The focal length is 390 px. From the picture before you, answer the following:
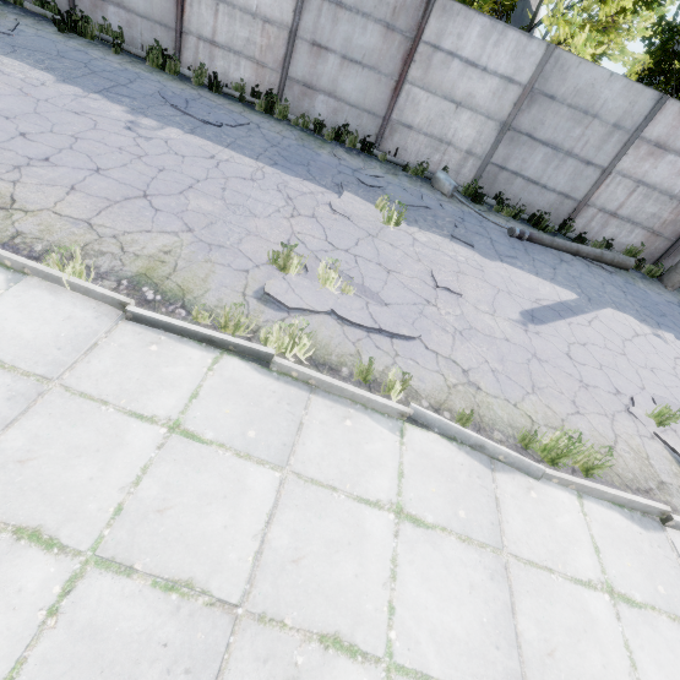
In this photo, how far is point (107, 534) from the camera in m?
2.53

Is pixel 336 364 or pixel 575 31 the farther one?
pixel 575 31

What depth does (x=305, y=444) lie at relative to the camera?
3.54 m

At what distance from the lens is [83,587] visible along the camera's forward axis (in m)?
2.34

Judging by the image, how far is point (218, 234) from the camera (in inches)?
214

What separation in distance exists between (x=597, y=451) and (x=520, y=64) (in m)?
9.55

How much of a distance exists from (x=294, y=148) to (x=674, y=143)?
9.62 m

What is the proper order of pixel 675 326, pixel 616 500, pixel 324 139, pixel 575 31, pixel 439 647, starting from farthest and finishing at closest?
pixel 575 31 → pixel 324 139 → pixel 675 326 → pixel 616 500 → pixel 439 647

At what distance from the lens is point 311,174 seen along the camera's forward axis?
8.29m

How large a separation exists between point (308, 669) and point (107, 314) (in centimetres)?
330

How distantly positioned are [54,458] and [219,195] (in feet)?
15.6

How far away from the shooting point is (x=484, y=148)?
421 inches

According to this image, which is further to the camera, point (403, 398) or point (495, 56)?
point (495, 56)

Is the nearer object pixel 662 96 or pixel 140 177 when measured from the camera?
pixel 140 177

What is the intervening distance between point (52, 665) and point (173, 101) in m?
9.97

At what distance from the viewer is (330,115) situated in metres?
10.8

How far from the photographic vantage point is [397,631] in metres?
2.75

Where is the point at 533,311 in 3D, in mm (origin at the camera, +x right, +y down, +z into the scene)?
(3455, -523, 7065)

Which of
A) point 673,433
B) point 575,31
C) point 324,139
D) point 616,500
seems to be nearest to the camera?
point 616,500

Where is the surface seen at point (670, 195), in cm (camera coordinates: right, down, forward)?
(896, -395, 1065)

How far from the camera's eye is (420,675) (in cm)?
262

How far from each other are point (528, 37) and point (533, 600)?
11290mm

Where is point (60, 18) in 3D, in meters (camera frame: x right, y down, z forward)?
(-7.53, -8.67, 10.07)
